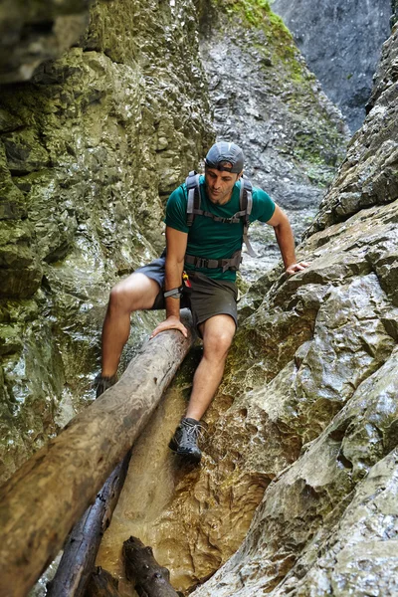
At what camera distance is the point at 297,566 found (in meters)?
2.40

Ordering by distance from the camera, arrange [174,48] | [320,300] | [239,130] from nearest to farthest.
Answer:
[320,300], [174,48], [239,130]

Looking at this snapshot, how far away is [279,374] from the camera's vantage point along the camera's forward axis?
457 cm

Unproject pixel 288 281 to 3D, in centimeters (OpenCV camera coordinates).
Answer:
(86, -17, 524)

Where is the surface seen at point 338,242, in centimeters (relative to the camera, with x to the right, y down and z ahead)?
(143, -57, 558)

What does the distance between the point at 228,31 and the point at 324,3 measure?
10.00m

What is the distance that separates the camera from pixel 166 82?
9523 millimetres

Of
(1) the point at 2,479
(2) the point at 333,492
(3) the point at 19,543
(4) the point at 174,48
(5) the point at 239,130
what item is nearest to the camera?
(3) the point at 19,543

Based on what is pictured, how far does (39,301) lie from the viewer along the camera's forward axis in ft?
16.9

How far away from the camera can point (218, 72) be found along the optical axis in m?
17.3

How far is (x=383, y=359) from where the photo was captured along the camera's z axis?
13.1 feet

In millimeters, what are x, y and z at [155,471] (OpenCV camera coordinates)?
(-357, 1424, 4500)

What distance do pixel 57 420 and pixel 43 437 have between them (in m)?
0.31

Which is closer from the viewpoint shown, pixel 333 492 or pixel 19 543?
pixel 19 543

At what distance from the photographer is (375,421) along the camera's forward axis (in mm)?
2850

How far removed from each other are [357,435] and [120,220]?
513cm

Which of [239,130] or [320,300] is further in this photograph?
[239,130]

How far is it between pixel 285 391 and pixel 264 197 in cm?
185

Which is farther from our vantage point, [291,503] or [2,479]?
[2,479]

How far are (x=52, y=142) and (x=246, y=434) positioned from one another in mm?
3826

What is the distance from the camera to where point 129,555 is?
3.81 m

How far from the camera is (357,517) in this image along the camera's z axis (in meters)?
2.25

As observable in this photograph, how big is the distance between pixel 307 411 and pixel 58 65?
4.75m
